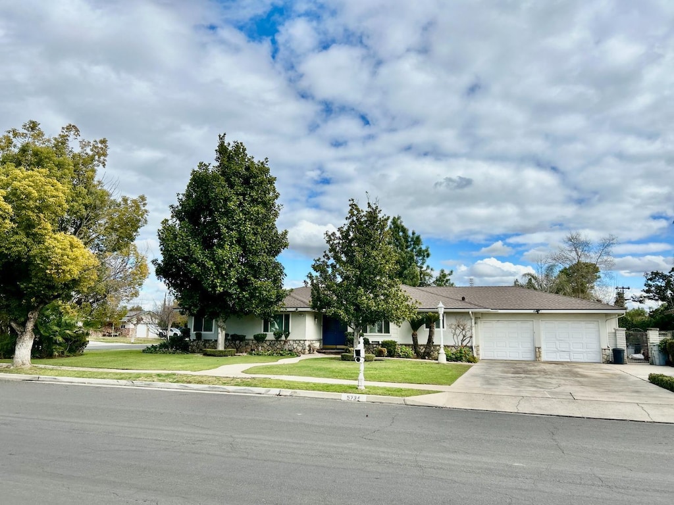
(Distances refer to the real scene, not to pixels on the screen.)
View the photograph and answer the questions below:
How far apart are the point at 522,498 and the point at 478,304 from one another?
881 inches

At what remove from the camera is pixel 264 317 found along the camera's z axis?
25469 millimetres

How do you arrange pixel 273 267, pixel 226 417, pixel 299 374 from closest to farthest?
pixel 226 417, pixel 299 374, pixel 273 267

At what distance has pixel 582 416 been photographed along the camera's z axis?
979 cm

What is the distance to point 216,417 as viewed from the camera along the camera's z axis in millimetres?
8891

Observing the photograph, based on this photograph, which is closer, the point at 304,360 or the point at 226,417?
the point at 226,417

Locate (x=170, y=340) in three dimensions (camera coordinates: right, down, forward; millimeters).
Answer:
(-10523, 5564, 27750)

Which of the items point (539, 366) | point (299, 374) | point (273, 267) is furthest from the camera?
point (273, 267)

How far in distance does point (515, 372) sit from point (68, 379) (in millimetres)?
16837

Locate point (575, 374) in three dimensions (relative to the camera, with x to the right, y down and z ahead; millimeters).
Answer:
(9740, 4984, 17891)

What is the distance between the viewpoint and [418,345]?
25.3 m

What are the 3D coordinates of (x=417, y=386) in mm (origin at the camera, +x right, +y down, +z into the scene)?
(2426, 4050, 13188)

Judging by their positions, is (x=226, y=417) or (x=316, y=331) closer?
(x=226, y=417)

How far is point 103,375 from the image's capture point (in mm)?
15195

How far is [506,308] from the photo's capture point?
2530cm

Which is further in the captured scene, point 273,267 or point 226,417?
point 273,267

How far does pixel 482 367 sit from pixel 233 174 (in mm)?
16582

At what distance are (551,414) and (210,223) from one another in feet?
64.9

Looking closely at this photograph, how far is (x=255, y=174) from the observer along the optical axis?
2530 cm

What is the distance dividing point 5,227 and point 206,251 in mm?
9347

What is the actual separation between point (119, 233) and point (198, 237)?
4.05 meters

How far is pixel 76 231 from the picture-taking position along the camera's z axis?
2214cm

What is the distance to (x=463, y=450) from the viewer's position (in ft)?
22.3
